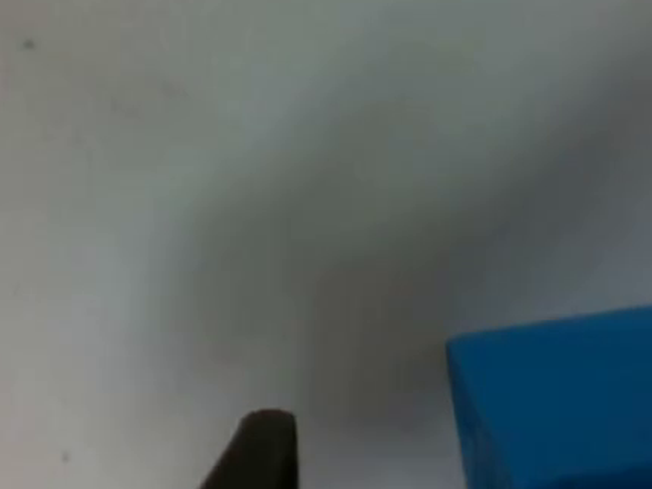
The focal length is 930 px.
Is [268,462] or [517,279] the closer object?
[268,462]

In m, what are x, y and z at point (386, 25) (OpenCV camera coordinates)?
(0.009, -0.033, 0.139)

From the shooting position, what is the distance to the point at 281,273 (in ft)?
0.472

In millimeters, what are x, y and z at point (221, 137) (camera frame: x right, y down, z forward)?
(-16, -16, 141)

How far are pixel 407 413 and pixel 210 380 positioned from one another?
3.1cm

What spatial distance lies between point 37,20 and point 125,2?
13mm

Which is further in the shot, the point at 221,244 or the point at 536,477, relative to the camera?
the point at 221,244

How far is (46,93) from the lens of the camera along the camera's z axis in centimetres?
13.9

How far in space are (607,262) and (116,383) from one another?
7.9 centimetres

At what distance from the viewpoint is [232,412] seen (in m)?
0.146

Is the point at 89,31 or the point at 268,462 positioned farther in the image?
the point at 89,31

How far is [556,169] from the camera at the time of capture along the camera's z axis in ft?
0.470

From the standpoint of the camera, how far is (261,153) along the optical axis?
141 mm

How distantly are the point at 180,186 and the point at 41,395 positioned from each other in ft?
0.127

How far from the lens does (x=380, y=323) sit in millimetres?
145

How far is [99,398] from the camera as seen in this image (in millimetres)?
145

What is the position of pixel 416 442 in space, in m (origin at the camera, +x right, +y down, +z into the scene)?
(0.014, 0.032, 0.148)

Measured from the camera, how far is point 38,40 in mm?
138

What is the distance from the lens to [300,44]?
139 mm

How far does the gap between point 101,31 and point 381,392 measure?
7.0 centimetres
